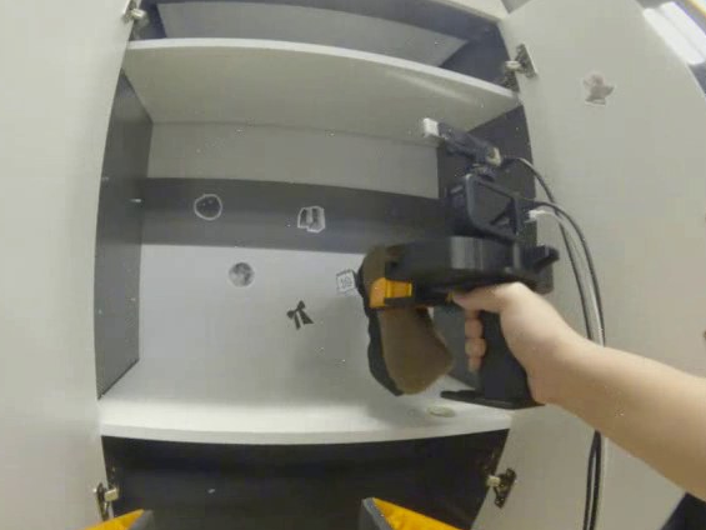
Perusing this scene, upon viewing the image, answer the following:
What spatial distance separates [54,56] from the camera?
18.0 cm

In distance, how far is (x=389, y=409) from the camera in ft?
1.456

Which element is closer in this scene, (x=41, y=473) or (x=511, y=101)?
(x=41, y=473)

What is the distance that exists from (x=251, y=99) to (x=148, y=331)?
0.452 meters

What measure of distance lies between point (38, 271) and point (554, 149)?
531 mm

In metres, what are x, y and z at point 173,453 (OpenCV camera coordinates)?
(-0.275, 0.343, 0.523)

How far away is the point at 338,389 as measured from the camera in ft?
1.681

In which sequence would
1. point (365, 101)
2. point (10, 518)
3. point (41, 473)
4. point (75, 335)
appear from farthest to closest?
point (365, 101)
point (75, 335)
point (41, 473)
point (10, 518)

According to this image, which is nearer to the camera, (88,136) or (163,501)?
(88,136)

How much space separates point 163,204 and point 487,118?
540 mm

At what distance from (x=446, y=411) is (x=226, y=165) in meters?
0.535

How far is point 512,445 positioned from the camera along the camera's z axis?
414 millimetres

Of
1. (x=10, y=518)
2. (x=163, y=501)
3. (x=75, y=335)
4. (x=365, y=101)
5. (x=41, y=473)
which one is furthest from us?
(x=365, y=101)

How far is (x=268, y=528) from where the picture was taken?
0.391 m

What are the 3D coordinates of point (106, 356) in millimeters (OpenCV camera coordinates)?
(-292, 123, 399)

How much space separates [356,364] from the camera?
0.691m

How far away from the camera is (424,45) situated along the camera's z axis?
0.603 m

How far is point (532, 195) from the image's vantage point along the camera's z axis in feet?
1.543

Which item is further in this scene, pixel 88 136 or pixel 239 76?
pixel 239 76

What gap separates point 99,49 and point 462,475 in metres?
0.718

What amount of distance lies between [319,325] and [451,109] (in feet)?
1.489

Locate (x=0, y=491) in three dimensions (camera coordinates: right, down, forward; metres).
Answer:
(-0.187, 0.142, 0.119)

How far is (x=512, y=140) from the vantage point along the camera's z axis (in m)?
0.506
